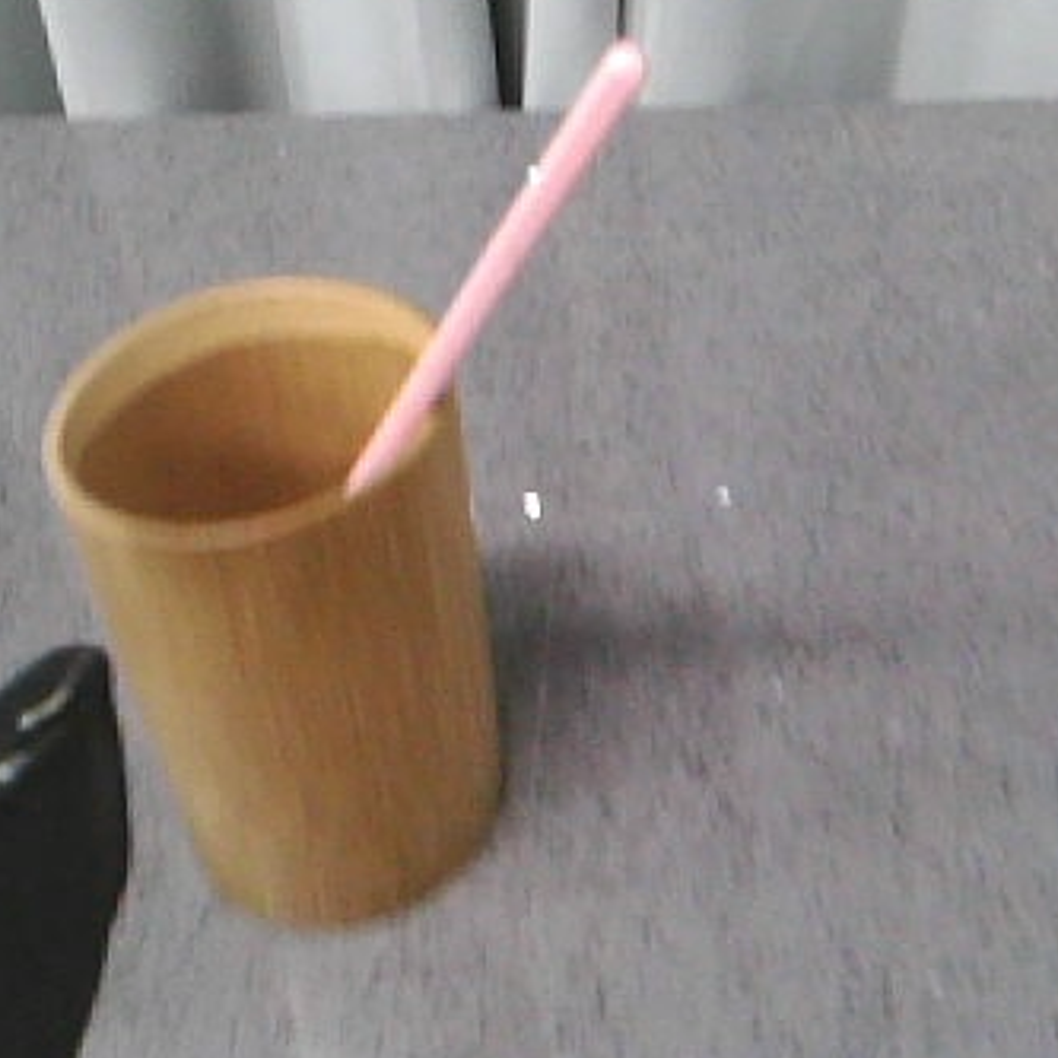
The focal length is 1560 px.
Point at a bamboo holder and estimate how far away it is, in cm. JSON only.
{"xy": [300, 627], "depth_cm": 30.0}
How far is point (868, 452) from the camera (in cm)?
48.3
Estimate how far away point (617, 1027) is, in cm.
34.1
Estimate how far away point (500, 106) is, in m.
0.683
